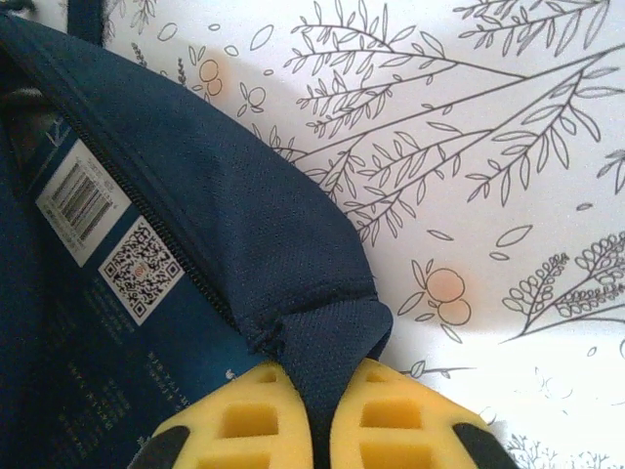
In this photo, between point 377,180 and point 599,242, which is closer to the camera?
point 599,242

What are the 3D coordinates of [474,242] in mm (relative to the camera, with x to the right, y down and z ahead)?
(41, 2, 99)

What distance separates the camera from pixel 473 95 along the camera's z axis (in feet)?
0.316

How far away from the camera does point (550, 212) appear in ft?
0.299

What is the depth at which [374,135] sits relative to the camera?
0.108m

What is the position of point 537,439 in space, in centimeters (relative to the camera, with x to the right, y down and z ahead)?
(5.7, 5.3, 9.7)

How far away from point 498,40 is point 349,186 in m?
0.052

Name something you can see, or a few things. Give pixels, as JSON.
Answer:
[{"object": "label", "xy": [142, 266]}, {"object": "zip", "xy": [146, 210]}]

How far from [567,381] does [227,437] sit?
8.3cm

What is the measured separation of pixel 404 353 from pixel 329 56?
90mm

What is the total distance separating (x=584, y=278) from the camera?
9.0 cm

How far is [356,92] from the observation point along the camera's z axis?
10.9 centimetres

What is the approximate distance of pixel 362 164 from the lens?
110 mm

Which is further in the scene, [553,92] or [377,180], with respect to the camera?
[377,180]

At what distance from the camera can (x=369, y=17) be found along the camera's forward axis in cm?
10.6

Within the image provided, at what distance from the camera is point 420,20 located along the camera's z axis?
0.100 meters
